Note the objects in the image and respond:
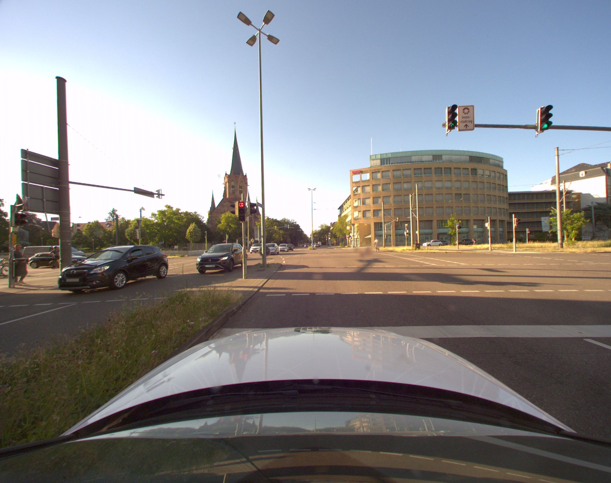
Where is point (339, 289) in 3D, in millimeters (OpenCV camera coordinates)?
(895, 1501, 6981)

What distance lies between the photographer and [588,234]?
7539 centimetres

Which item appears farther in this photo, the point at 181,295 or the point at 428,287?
the point at 428,287

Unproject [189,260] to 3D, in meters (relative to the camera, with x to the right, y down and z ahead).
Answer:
(-12.13, 2.05, 23.09)

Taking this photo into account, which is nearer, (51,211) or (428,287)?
(428,287)

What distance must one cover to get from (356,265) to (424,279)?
511 cm

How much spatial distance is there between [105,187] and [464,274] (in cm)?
2236

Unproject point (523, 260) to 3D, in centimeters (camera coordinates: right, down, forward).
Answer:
(1352, 128, 1444)

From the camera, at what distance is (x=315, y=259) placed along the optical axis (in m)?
18.4

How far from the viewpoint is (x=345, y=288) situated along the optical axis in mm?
7189

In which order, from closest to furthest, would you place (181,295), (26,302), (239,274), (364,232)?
(181,295), (26,302), (239,274), (364,232)

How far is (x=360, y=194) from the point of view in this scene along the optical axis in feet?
214

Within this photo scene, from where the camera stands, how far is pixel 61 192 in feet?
44.1

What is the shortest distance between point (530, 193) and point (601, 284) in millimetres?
94831

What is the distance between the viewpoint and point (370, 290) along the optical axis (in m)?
6.91

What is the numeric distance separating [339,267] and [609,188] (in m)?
113

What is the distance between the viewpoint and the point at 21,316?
215 inches

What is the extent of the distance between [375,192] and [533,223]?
188 feet

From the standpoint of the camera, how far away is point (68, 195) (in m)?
13.6

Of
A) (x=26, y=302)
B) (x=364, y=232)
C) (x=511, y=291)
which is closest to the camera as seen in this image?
(x=511, y=291)

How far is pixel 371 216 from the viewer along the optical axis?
6419 centimetres

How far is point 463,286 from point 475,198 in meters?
70.5

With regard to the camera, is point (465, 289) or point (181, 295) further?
point (465, 289)
